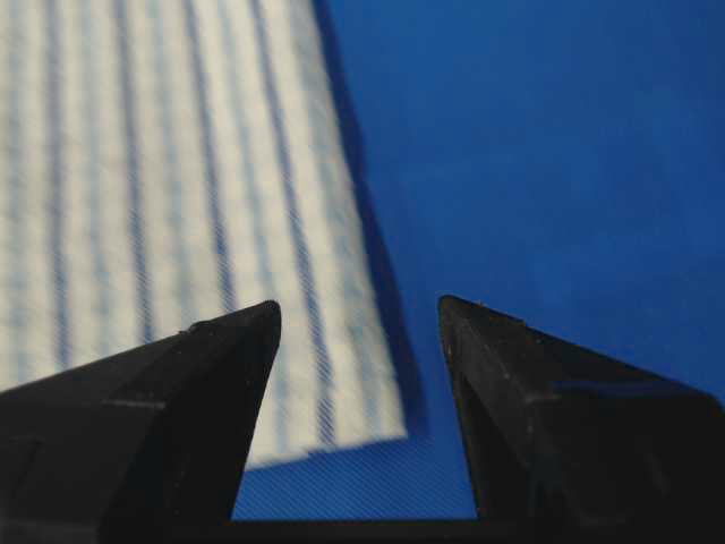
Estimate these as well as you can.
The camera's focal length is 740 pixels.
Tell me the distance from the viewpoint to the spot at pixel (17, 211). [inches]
It's 10.1 in away.

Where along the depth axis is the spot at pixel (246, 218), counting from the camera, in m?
Approximately 0.250 m.

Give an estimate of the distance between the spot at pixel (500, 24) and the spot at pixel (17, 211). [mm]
About 187 mm, straight-line.

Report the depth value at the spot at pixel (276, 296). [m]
Approximately 0.240 m.

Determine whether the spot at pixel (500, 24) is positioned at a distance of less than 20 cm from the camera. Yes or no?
No.

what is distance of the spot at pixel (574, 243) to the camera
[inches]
Maybe 9.6 in.

